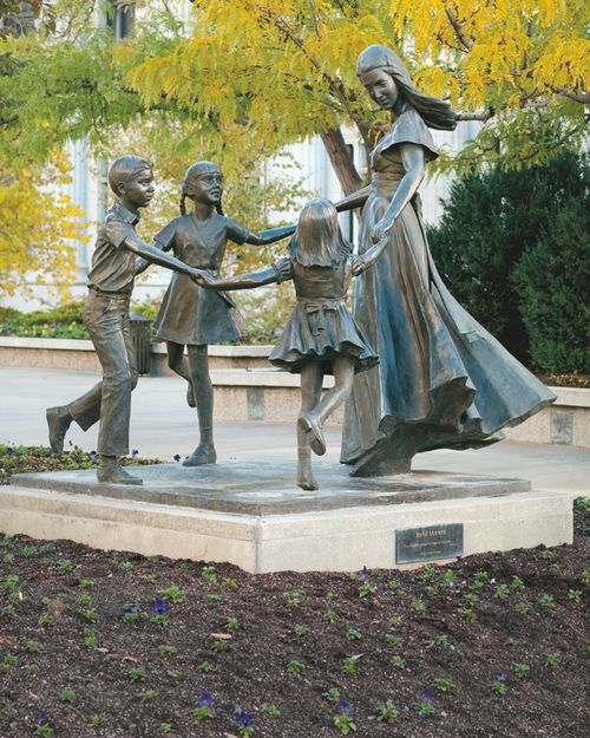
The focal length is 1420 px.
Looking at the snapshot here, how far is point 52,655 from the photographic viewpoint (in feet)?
16.8

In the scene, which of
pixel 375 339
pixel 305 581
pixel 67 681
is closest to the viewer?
pixel 67 681

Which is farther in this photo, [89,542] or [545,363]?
[545,363]

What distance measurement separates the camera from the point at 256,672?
5.13m

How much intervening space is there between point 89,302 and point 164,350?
52.1 feet

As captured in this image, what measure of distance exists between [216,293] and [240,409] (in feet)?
24.0

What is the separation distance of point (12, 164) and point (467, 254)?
590cm

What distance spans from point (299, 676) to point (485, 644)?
948 millimetres

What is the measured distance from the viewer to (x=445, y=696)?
17.1 ft

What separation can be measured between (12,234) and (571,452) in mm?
19204

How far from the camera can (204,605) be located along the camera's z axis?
5.70 meters

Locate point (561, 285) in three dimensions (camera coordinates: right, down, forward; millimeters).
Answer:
(2584, -814, 13773)

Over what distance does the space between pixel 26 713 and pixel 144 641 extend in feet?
2.49

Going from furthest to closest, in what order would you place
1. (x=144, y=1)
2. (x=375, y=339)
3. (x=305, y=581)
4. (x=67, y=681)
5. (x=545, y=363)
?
(x=144, y=1) → (x=545, y=363) → (x=375, y=339) → (x=305, y=581) → (x=67, y=681)

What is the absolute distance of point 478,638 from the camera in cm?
577

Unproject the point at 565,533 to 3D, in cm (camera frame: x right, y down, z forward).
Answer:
(143, 86, 746)

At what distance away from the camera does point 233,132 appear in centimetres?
1648

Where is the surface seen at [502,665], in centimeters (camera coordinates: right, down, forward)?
(81, 116, 555)

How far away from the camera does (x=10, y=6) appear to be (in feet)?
33.8

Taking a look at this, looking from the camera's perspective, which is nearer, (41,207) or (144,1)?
(144,1)

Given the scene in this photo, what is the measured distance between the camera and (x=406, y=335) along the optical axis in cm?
741

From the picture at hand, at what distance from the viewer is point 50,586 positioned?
6.07m

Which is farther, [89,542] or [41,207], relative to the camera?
[41,207]
